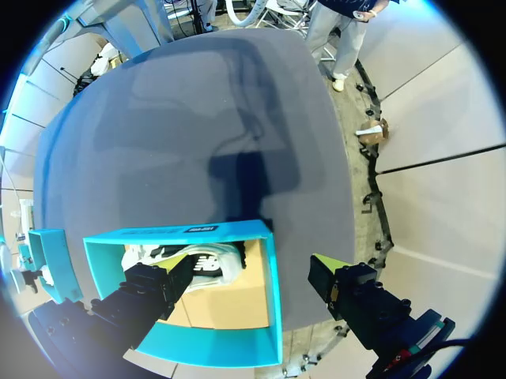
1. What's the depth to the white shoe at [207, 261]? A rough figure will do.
29 centimeters
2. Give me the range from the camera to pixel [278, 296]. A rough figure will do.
21 centimeters
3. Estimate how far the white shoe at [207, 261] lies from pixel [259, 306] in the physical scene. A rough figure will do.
18 centimeters
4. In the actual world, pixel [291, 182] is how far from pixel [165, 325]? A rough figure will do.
52 centimeters
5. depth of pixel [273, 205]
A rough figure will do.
35 centimeters
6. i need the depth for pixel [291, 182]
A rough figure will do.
36 centimeters
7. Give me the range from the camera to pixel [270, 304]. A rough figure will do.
26 centimeters
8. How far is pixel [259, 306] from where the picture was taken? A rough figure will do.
34 centimeters
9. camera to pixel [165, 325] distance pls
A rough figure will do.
32 centimeters
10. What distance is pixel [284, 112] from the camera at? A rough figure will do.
37 centimeters
